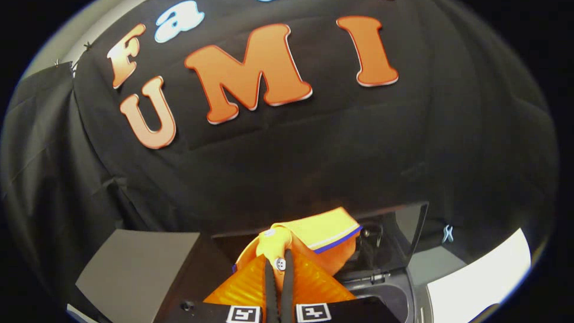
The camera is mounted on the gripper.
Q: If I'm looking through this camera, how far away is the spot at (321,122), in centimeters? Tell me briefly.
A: The depth of the spot at (321,122) is 63.8 centimeters.
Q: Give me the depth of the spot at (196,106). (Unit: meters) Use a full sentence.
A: From the viewpoint of this photo, the spot at (196,106) is 0.616 meters away.
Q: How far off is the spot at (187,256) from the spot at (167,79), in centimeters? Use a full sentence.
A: The direct distance between the spot at (167,79) and the spot at (187,256) works out to 69.4 centimeters.
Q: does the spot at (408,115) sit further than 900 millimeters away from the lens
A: no
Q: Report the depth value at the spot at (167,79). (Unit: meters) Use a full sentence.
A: Measured from the camera, the spot at (167,79) is 0.562 meters away.
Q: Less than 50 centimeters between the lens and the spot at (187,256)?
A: yes
